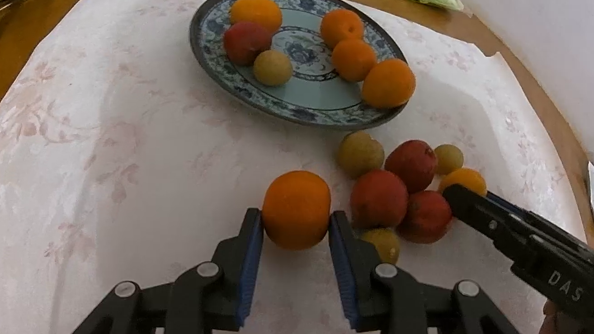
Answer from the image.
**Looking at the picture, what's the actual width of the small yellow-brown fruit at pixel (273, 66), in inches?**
1.0 in

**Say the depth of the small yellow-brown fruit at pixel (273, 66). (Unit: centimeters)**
16.5 cm

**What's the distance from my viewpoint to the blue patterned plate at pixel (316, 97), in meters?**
0.185 m

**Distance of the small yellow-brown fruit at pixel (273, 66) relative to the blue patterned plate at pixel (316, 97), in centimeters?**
3.8 cm

